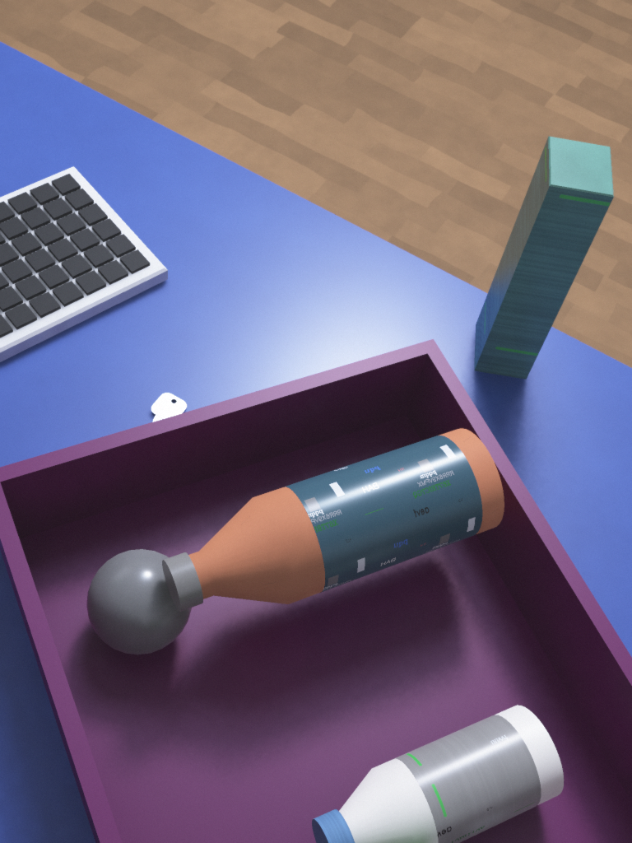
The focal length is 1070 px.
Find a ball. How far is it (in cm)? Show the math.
Pixel: (134, 603)
Opposite edges: (114, 557), (156, 649)
Apparent span = sqrt((156 - 114)^2 + (649 - 557)^2) = 101 px
Real span ≈ 5.8 cm
Depth = focal length * real span / apparent span = 1070 * 5.8 / 101 = 61.4 cm
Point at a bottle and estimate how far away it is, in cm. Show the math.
Pixel: (346, 524)
Opposite edges: (168, 585), (498, 472)
Apparent span = sqrt((498 - 168)^2 + (585 - 472)^2) = 349 px
Real span ≈ 20.0 cm
Depth = focal length * real span / apparent span = 1070 * 20.0 / 349 = 61.3 cm
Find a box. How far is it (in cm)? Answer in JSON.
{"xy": [543, 254], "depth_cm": 68.6}
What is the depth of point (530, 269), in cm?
69.9
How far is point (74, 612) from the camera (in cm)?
64.6
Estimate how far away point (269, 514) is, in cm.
58.5
